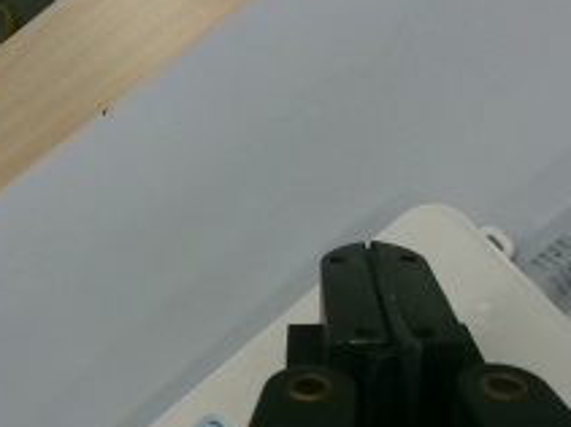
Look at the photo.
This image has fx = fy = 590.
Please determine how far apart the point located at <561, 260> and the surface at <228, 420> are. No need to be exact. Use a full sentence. The distance of the point located at <561, 260> from the surface at <228, 420> is about 0.10 metres.
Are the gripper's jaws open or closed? Closed
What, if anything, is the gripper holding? Nothing visible
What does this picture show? A black gripper is seen above a white, round-cornered object on a pale grey surface, with a strip of light wood at the upper left.
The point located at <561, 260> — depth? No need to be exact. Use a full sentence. By my estimate, the point located at <561, 260> is 0.15 metres from the camera.
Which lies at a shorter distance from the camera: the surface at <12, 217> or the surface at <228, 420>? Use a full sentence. The nearer to the camera, of the surface at <12, 217> and the surface at <228, 420>, is the surface at <228, 420>.
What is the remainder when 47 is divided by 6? The remainder is 5, because 6 times 7 is 42.
